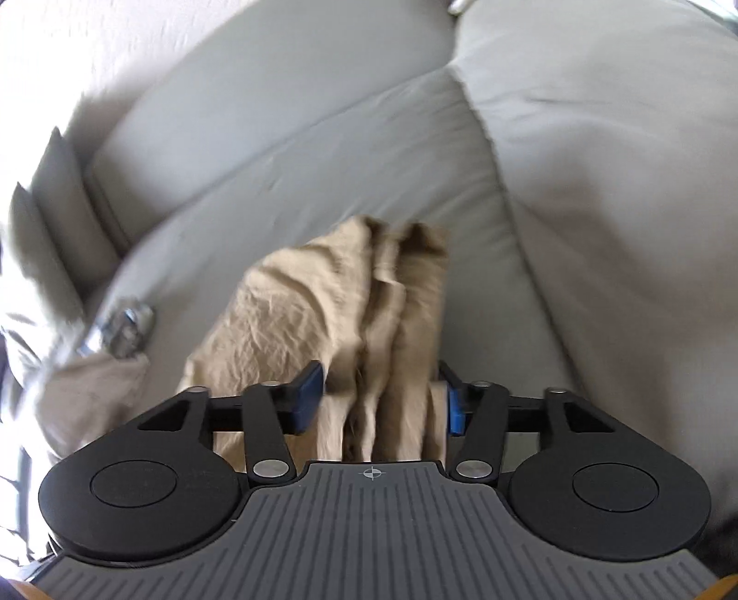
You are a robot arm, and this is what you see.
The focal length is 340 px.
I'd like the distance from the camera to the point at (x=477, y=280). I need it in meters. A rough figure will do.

0.20 m

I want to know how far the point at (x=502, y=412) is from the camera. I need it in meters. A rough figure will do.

0.08 m

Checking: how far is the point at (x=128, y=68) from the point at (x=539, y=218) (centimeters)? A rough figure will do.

84 cm

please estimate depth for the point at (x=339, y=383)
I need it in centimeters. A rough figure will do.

12 cm

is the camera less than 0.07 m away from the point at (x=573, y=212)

no

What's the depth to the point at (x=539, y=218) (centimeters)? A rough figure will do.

20 cm

